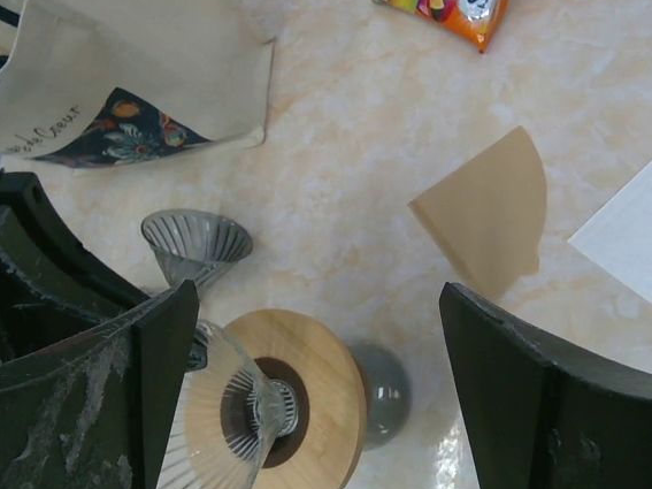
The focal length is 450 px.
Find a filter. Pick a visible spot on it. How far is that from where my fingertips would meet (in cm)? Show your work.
Where the fingertips would meet: at (318, 291), depth ≈ 14.9 cm
Filter: at (485, 221), depth ≈ 38.1 cm
Forward = object depth - fingertip depth = 38.1 - 14.9 = 23.2 cm
Right of the fingertips ≈ 13.6 cm
Down from the fingertips ≈ -2.8 cm
Total distance = √(forward² + right² + down²) = √(23.2² + 13.6² + (-2.8)²) = 27.0 cm
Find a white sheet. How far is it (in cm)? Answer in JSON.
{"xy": [651, 238], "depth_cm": 32.5}
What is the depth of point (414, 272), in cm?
39.6
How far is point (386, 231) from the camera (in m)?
0.42
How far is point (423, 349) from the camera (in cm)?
37.4
